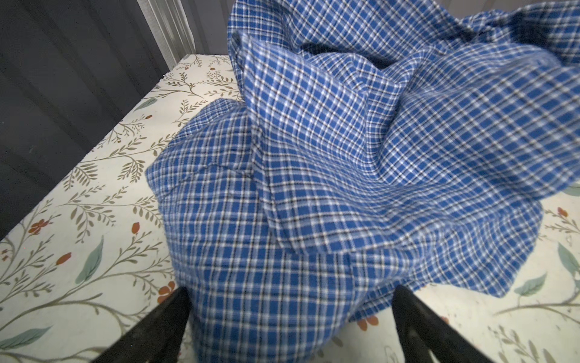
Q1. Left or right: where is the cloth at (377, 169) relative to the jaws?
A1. right

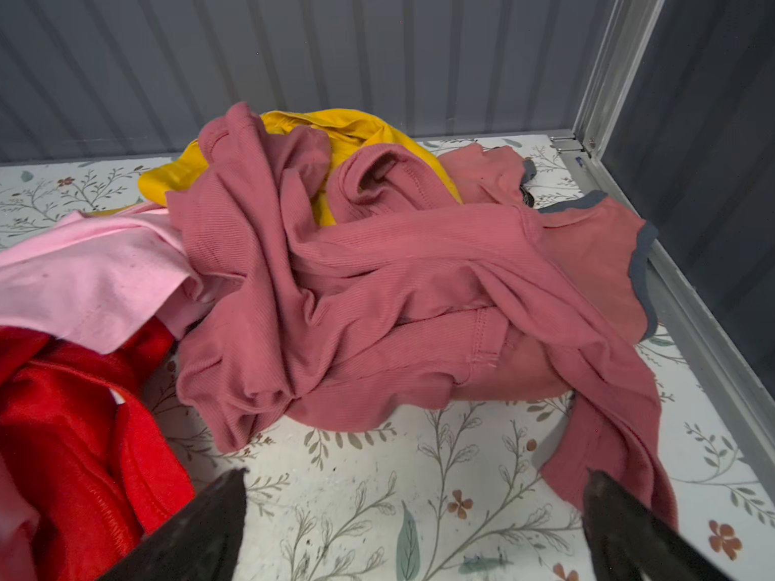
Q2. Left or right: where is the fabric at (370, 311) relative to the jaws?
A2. left

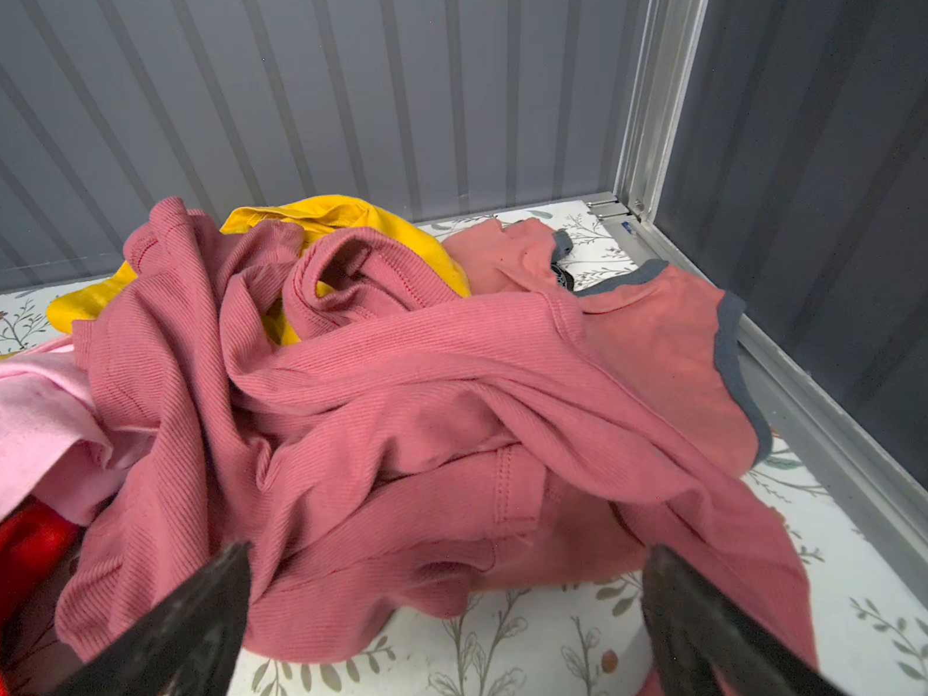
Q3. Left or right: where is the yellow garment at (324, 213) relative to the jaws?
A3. left

